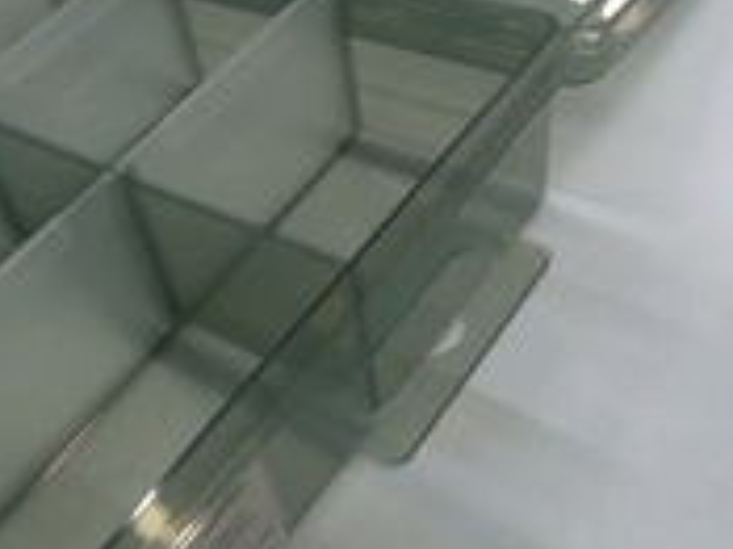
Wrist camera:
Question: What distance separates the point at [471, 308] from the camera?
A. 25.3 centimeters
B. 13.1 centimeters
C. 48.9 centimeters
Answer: B

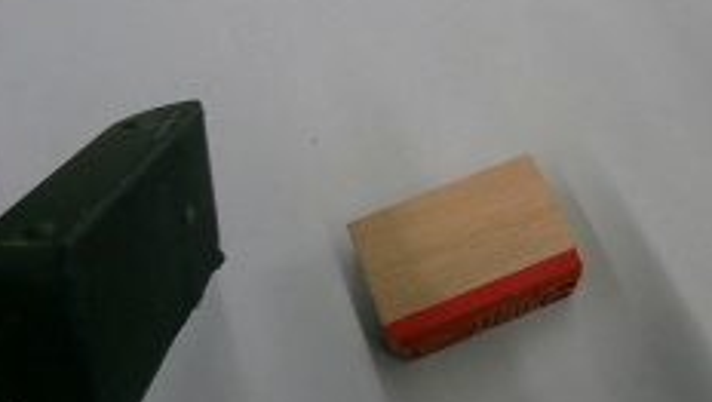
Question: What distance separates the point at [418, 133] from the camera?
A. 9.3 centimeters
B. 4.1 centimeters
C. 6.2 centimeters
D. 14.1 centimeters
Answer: D

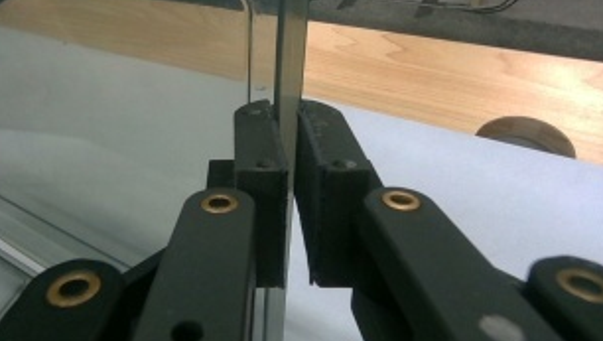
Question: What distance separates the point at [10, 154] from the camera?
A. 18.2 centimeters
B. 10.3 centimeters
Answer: A

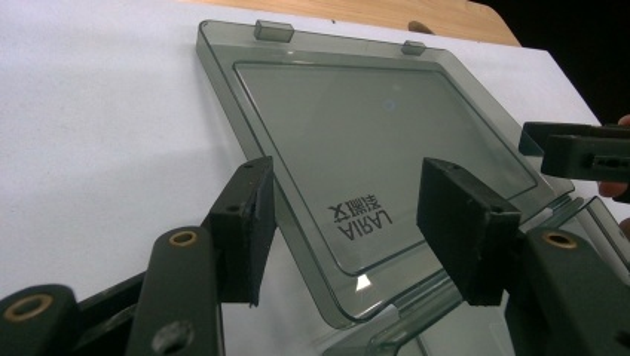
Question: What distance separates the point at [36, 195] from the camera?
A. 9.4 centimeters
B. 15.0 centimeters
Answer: A

